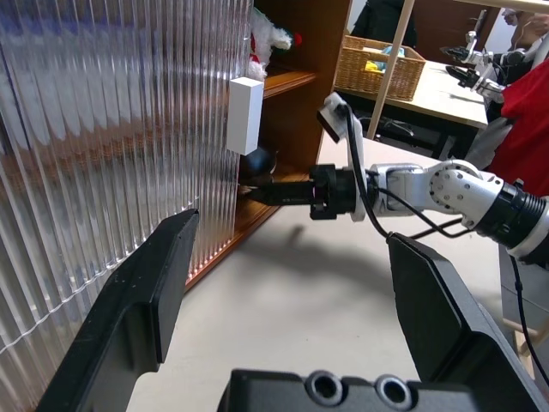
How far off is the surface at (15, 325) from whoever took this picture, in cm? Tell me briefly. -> From where the picture was taken, the surface at (15, 325) is about 16.8 centimeters away.
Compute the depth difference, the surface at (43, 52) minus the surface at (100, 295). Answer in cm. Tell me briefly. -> Relative to the surface at (100, 295), the surface at (43, 52) is further back by 6.7 centimeters.
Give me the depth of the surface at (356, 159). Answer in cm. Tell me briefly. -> In camera coordinates, the surface at (356, 159) has a depth of 33.6 centimeters.
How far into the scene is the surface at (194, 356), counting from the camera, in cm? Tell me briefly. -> From the lens, the surface at (194, 356) is about 26.1 centimeters away.
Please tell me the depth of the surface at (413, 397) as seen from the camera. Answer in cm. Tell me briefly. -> In camera coordinates, the surface at (413, 397) has a depth of 6.0 centimeters.
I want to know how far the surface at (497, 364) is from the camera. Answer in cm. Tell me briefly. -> From the viewpoint of this photo, the surface at (497, 364) is 6.6 centimeters away.
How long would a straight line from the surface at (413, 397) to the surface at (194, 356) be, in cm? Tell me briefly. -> The real-world distance between the surface at (413, 397) and the surface at (194, 356) is approximately 23.4 centimeters.
